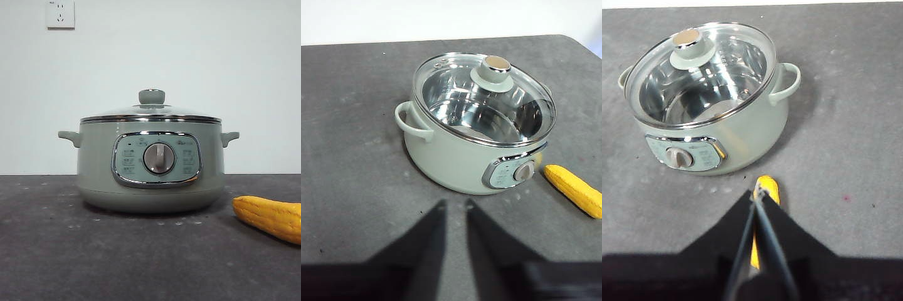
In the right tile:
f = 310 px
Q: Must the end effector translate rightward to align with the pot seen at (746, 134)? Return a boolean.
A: false
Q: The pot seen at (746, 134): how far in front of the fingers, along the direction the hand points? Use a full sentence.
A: Along where the gripper points, the separation between its tips and the pot seen at (746, 134) is 28.7 centimeters.
